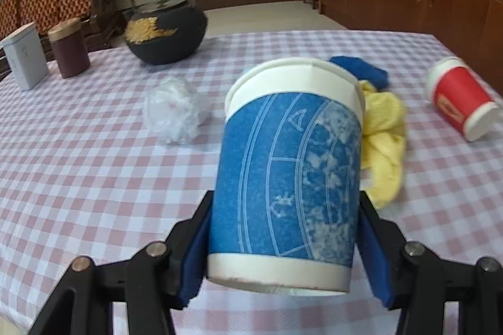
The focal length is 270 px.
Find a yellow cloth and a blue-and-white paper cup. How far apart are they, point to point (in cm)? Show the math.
Yellow cloth: at (384, 120), depth ≈ 21.8 cm
Blue-and-white paper cup: at (288, 184), depth ≈ 8.3 cm
Difference in the image plane ≈ 8.7 cm
Depth difference = 21.8 − 8.3 = 13.5 cm
Straight-line distance = √(difference in the image plane² + depth difference²) = √(8.7² + 13.5²) = 16.1 cm
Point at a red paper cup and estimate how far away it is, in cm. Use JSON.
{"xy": [455, 92], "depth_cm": 24.7}
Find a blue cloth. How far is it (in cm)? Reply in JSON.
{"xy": [364, 70], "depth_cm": 29.2}
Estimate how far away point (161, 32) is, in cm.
35.5
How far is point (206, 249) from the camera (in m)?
0.09
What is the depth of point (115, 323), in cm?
11.7
